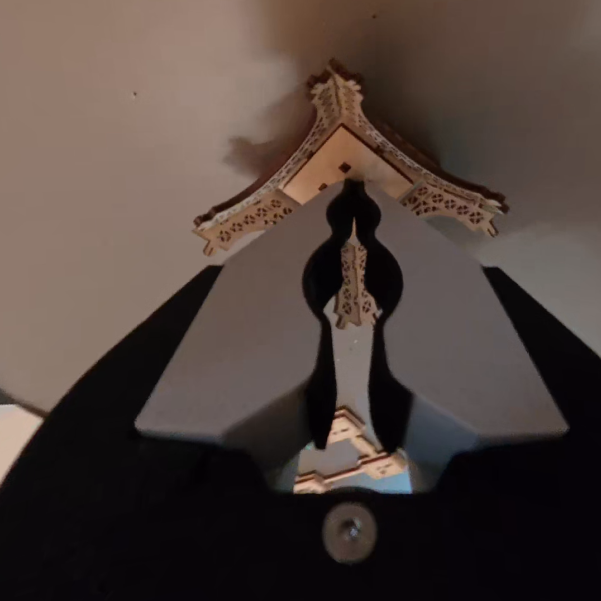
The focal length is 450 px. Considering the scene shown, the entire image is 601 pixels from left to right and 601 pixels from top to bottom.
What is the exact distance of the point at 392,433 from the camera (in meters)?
0.079

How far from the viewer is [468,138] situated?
0.466 feet

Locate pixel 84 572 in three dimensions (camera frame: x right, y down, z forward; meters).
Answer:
(-0.021, 0.027, 0.056)

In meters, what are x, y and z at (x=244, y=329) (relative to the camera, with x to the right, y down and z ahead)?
(-0.009, 0.004, 0.084)

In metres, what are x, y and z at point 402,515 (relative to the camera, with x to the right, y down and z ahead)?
(0.013, 0.024, 0.055)

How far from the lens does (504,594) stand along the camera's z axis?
0.049m

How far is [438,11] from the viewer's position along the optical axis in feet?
0.371

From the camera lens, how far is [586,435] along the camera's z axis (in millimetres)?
63

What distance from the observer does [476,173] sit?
0.152 metres

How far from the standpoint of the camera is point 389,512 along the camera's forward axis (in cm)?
5.6

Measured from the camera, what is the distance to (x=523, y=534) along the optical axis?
0.052 metres

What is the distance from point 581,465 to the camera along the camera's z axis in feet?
0.199
